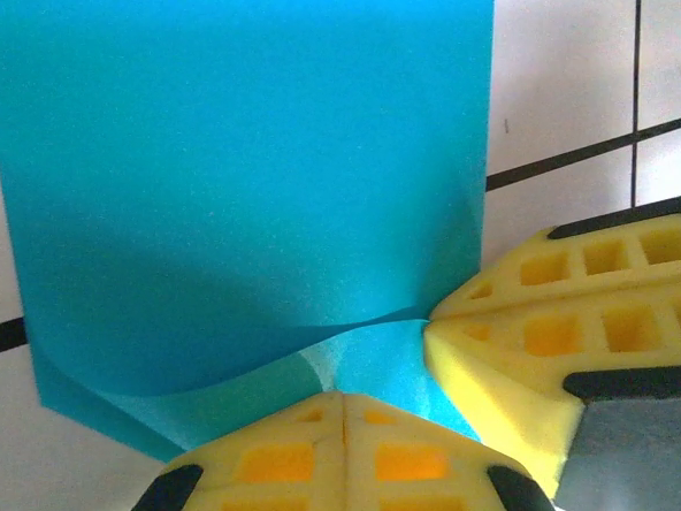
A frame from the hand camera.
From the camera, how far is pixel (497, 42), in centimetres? It's roughly 11.3 cm from the lens.
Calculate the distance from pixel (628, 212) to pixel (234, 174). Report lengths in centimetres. approx 8.8 cm
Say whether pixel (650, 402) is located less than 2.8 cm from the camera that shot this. No.
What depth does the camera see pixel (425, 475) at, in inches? 2.9 in or so.
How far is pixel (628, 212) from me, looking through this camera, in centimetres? Depth: 10.4 cm.
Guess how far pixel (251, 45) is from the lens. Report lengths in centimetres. It's 7.6 cm away.
